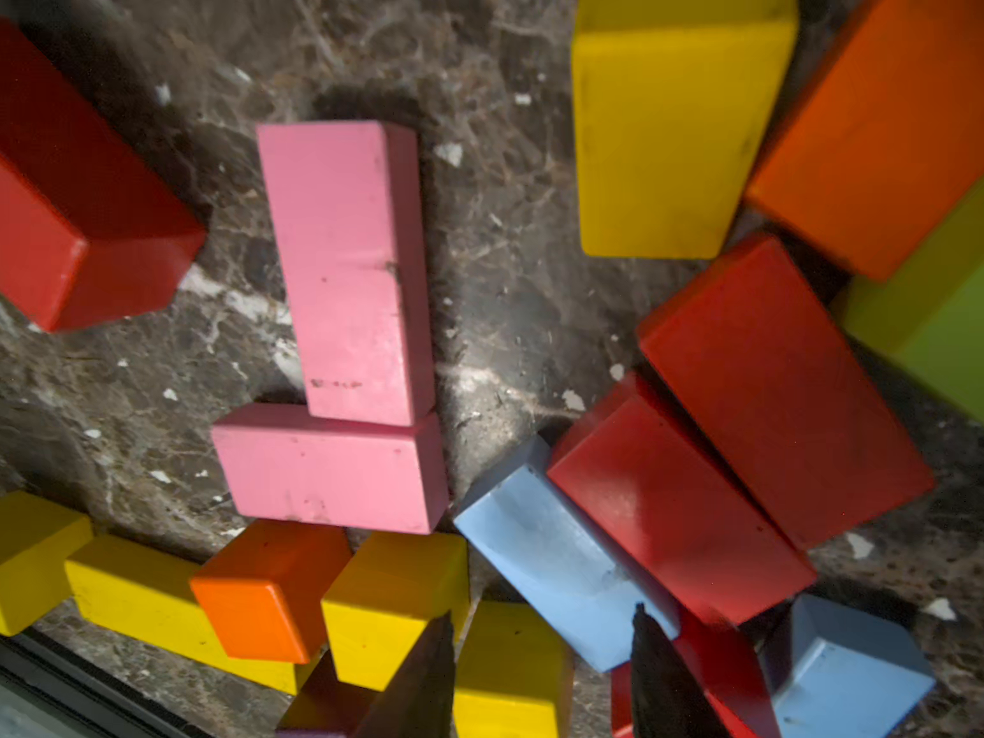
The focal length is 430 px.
The orange block at [262, 585] or the blue block at [585, 585] — which is the hand nearer to? blue block
how do i move the hand so it points straight at the red cube at [50, 205], left/right and up/down
Give it in centimetres. 9.8 to the left / 8.1 up
Tell me the along-axis distance from the gripper's tips to the red cube at [50, 205]. Give it in centimetres. Just the number. 2.9
